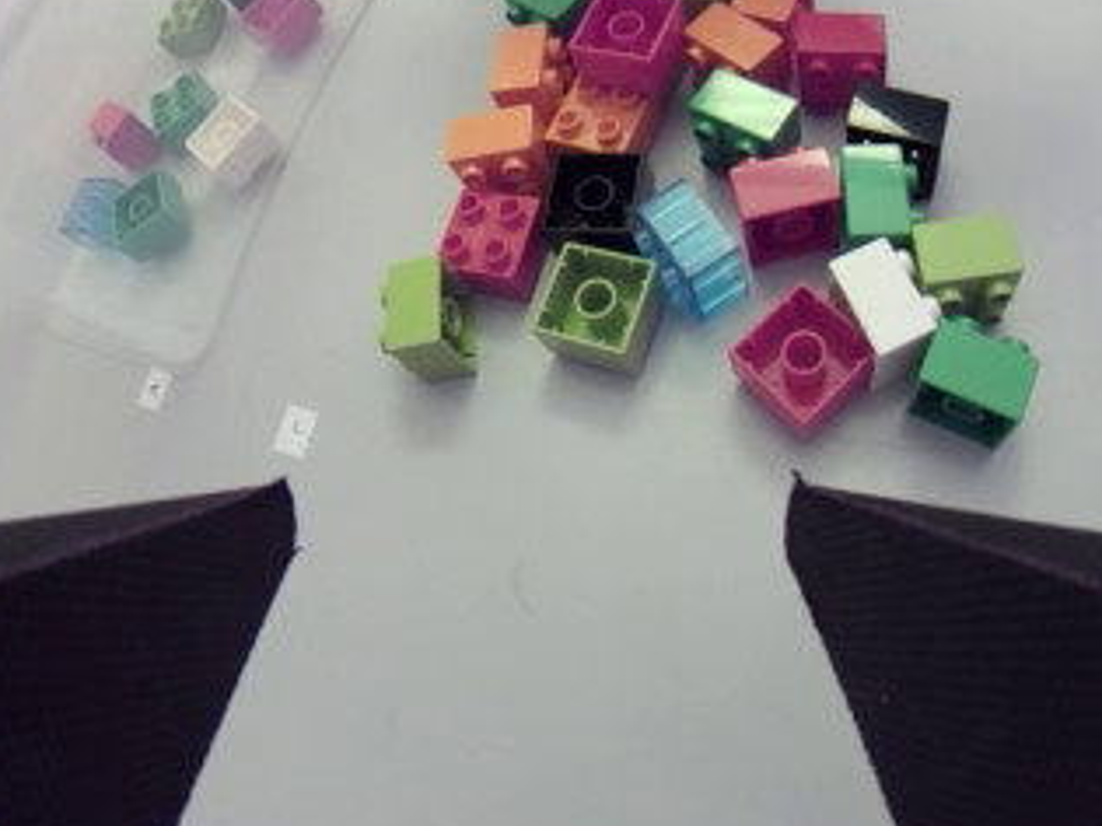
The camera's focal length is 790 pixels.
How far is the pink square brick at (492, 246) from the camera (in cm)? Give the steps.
True span: about 3.4 cm
Edges: (485, 291), (501, 194)
Span in the image = sqrt((501 - 485)^2 + (291 - 194)^2) = 98 px
Depth = focal length * true span / span in the image = 790 * 3.4 / 98 = 27.4 cm
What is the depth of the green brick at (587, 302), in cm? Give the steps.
True span: about 3.7 cm
Edges: (544, 292), (656, 320)
Span in the image = sqrt((656 - 544)^2 + (320 - 292)^2) = 115 px
Depth = focal length * true span / span in the image = 790 * 3.7 / 115 = 25.4 cm
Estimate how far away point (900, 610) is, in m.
0.075
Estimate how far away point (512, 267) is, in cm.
26.1
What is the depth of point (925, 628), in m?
0.070
